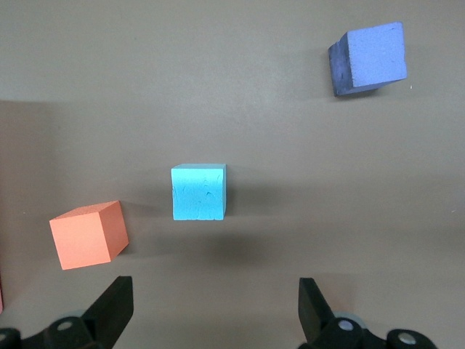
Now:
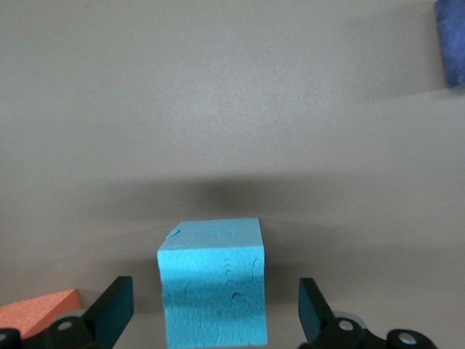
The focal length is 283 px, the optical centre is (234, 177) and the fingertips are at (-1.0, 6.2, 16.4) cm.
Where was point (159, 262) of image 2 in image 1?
[171, 174]
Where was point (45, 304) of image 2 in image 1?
[103, 205]
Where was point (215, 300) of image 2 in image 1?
[198, 195]
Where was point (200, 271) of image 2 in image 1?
[191, 180]
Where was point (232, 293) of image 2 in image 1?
[207, 192]
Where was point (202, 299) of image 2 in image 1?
[191, 194]
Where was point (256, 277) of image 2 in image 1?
[219, 184]
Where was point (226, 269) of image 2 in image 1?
[204, 179]
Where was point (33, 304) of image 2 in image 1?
[94, 206]
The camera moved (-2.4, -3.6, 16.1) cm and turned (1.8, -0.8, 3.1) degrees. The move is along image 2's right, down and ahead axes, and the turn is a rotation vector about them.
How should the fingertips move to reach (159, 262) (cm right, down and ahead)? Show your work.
In image 1: (171, 174)
Lens distortion: small
Without the rotation = (171, 174) rotated by (-1.8, 0.8, -3.1) degrees = (175, 186)
Shift in y = 186 - 262 = -76 px
Pixels from centre = 186 - 177 = 9 px
Depth = (focal length * move down - pixels from centre * move ahead) / shift = (283 * (-3.6) - 9 * 16.1) / (-76) = (-1018.8 - 144.9) / (-76) = -1163.7 / (-76) = 15.3 cm
Right of the camera = (x - centre x) * depth / focal length = (159 - 234) * 15.3 / 283 = -4.1 cm
Down from the camera = (y - centre y) * depth / focal length = (262 - 177) * 15.3 / 283 = 4.6 cm
From the fingertips = (right, down, depth) - fingertips = (-4.1, 4.6, 15.3) - (-1.0, 6.2, 16.4) = (-3.1, -1.6, -1.1) cm
Between the fingers? maybe
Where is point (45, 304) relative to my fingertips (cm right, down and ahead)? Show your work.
In image 1: (103, 205)
Lens distortion: small
Without the rotation = (103, 205) rotated by (-1.8, 0.8, -3.1) degrees = (109, 221)
Shift in y = 221 - 304 = -83 px
Pixels from centre = 221 - 177 = 44 px
Depth = (focal length * move down - pixels from centre * move ahead) / shift = (283 * (-3.6) - 44 * 16.1) / (-83) = (-1018.8 - 708.4) / (-83) = -1727.2 / (-83) = 20.8 cm
Right of the camera: about -14.1 cm
Down from the camera: about 9.4 cm
From the fingertips = (right, down, depth) - fingertips = (-14.1, 9.4, 20.8) - (-1.0, 6.2, 16.4) = (-13.1, 3.2, 4.4) cm
Between the fingers? no
